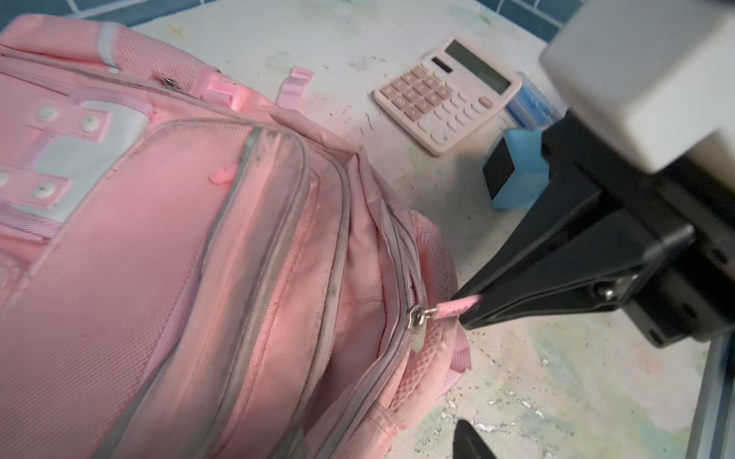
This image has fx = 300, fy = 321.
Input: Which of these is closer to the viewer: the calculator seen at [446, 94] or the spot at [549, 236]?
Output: the spot at [549, 236]
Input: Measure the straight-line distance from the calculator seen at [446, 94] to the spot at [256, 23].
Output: around 283mm
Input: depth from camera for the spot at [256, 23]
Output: around 447mm
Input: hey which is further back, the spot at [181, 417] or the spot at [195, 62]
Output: the spot at [195, 62]
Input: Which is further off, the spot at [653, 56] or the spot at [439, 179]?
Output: the spot at [439, 179]
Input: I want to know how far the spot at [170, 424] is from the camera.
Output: around 131mm
